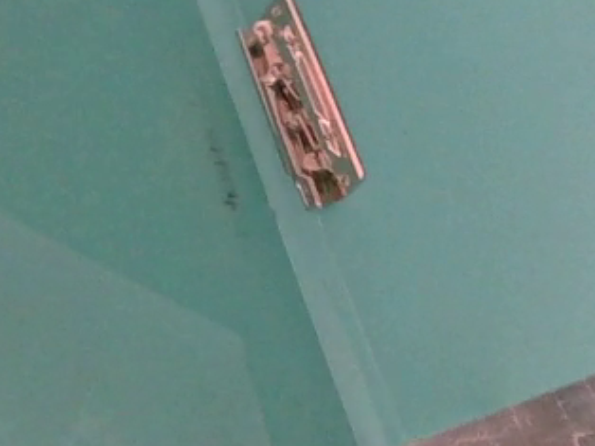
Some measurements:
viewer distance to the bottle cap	Bottle cap not visible
depth of the folder located at column 569, row 48	24.2 cm
